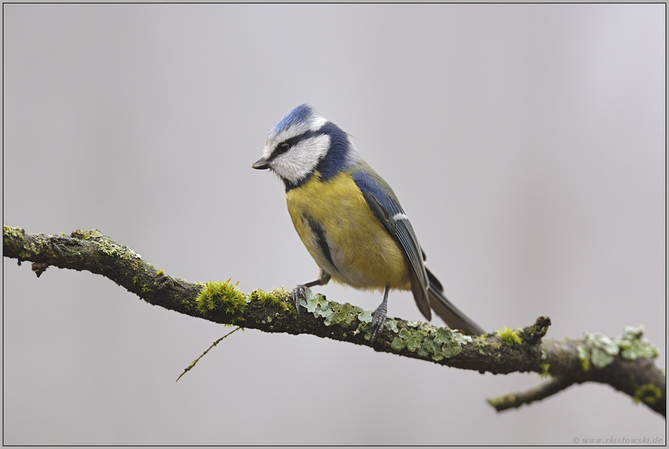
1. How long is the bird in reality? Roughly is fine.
Taking its longest dimension, the bird measures about 108 millimetres.
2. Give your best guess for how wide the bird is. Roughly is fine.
The width of the bird is 54 millimetres.
